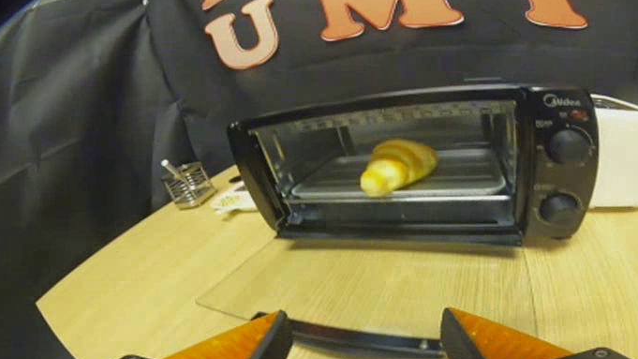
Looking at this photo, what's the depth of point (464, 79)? Roughly 23.1 in from the viewpoint.
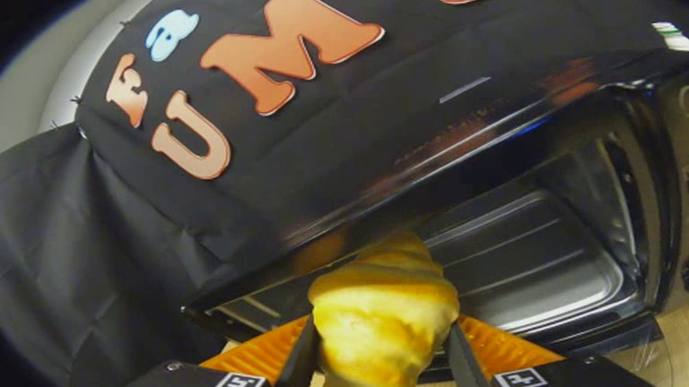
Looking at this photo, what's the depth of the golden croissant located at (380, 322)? Roughly 4.3 in from the viewpoint.
